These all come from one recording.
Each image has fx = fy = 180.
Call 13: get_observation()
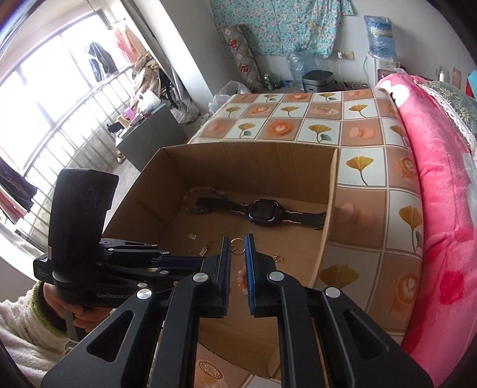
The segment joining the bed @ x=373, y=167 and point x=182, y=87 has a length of 185 centimeters.
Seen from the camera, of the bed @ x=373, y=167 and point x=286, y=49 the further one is point x=286, y=49.
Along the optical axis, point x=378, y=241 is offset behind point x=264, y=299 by 11 centimeters.
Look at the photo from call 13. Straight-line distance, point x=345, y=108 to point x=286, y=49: 151 centimeters.
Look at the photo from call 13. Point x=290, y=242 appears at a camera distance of 24 centimeters.
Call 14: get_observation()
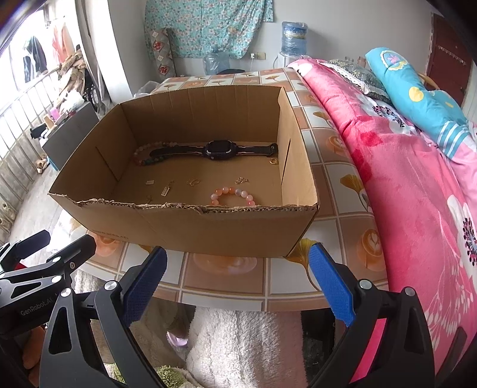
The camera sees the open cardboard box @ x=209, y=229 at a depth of 15 centimeters.
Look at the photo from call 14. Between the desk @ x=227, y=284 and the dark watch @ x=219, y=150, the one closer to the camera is the desk.
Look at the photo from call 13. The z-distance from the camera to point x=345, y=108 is 37 centimeters.
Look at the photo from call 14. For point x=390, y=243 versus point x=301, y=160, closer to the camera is point x=301, y=160.
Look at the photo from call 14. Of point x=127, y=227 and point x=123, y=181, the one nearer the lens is point x=127, y=227.
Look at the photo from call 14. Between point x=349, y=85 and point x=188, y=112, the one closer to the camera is point x=188, y=112.
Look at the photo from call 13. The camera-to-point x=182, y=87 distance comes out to 155 centimeters.
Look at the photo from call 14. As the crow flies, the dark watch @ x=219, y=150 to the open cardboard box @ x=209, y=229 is 18 centimeters.
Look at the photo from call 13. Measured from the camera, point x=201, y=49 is 125 centimeters away.
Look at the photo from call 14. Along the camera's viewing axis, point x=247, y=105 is 27 centimeters out.
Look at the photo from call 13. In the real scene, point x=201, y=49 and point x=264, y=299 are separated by 185 centimeters, point to point.
